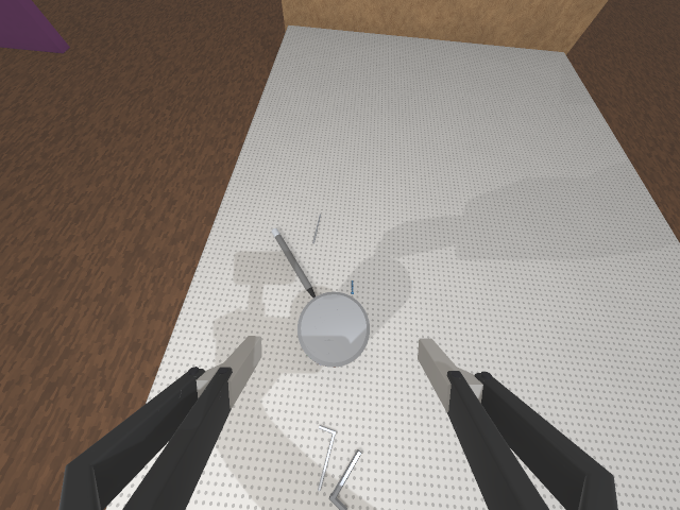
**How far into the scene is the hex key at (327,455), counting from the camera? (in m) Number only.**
0.274

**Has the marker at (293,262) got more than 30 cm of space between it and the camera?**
yes

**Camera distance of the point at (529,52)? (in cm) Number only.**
69.9

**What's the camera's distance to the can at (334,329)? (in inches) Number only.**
9.1

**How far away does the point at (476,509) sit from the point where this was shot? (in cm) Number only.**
26.2

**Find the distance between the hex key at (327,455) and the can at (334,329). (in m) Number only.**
0.167

